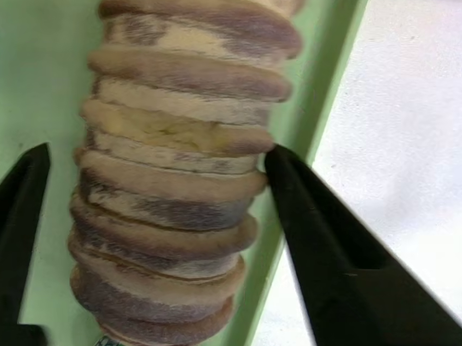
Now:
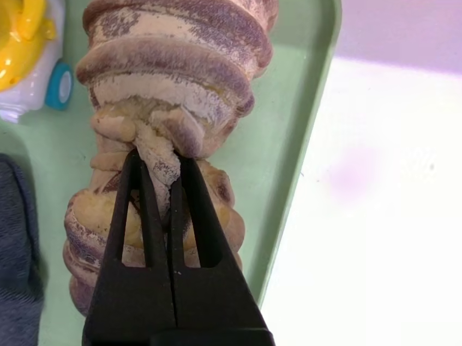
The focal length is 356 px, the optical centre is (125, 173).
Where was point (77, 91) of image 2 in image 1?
[5, 53]
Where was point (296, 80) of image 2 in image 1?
[311, 28]
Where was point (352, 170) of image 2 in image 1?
[379, 151]
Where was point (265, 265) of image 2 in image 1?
[262, 271]
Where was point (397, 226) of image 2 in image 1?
[430, 220]
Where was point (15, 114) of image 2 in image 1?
out of view
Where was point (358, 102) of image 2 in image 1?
[395, 56]
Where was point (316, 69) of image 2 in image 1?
[340, 11]
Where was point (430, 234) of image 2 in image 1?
out of view
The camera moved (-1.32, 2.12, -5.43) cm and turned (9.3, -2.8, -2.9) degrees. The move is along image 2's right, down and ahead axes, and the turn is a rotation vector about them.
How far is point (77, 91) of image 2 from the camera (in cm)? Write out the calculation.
In image 1: (5, 53)
Lens distortion: small
Without the rotation = (5, 53) rotated by (-9.3, 2.8, 2.9) degrees = (33, 111)
Shift in x = 33 − 77 = -44 px
Pixels from centre = 33 − 125 = -92 px
Depth = (focal length × move right − pixels from centre × move ahead) ÷ shift = (356 × (-1.32) − (-92) × (-5.43)) ÷ (-44) = (-469.92 − 499.56) ÷ (-44) = -969.48 ÷ (-44) = 22.0 cm
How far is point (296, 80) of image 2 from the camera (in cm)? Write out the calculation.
In image 1: (311, 28)
Lens distortion: small
Without the rotation = (311, 28) rotated by (-9.3, 2.8, 2.9) degrees = (329, 98)
Shift in x = 329 − 296 = 33 px
Pixels from centre = 329 − 125 = 204 px
Depth = (focal length × move right − pixels from centre × move ahead) ÷ shift = (356 × (-1.32) − 204 × (-5.43)) ÷ 33 = (-469.92 − (-1107.72)) ÷ 33 = 637.8 ÷ 33 = 19.3 cm
